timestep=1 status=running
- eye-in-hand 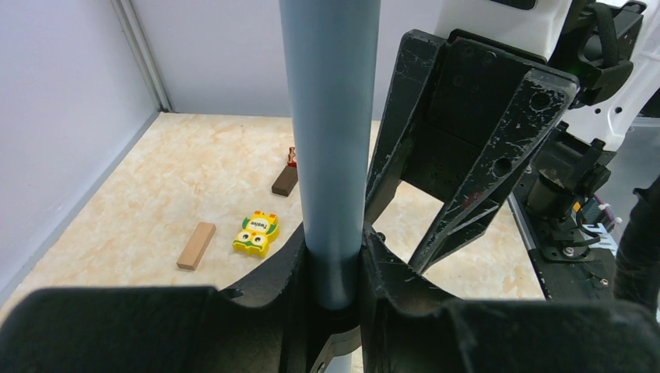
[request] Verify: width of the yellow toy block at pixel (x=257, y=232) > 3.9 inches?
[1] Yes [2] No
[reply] 2
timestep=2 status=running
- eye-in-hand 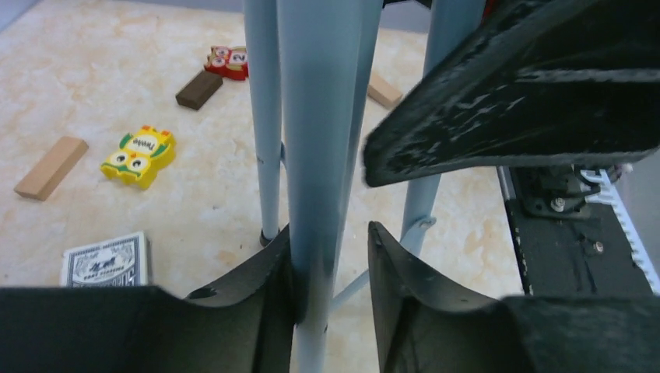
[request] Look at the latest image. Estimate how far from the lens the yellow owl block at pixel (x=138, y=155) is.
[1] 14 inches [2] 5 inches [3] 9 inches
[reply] 1
